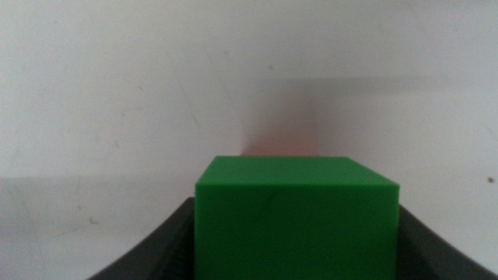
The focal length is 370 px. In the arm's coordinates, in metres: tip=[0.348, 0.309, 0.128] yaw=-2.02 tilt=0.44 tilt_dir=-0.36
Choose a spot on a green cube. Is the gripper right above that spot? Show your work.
Green cube: pixel (295, 222)
Going straight down, the gripper lands at: (286, 229)
Gap right in the image ≈ 0.003 m
Gap up in the image ≈ 0.006 m
Image right, in the arm's axes = (cos(yaw), sin(yaw)) = (cos(-2.02), sin(-2.02)) = (-0.434, -0.901)
Image up, in the arm's axes = (-sin(yaw), cos(yaw)) = (0.901, -0.434)
Move = gap right · image right + gap up · image up = 0.003 · (-0.434, -0.901) + 0.006 · (0.901, -0.434) = (0.004, -0.005) m
Target = tip + move = (0.348, 0.309) + (0.004, -0.005) = (0.352, 0.304) m
Distance to move = √(0.004² + (-0.005)²) = 0.006 m
Lined up (within 0.02 m)? 0.006 < 0.02, so yes
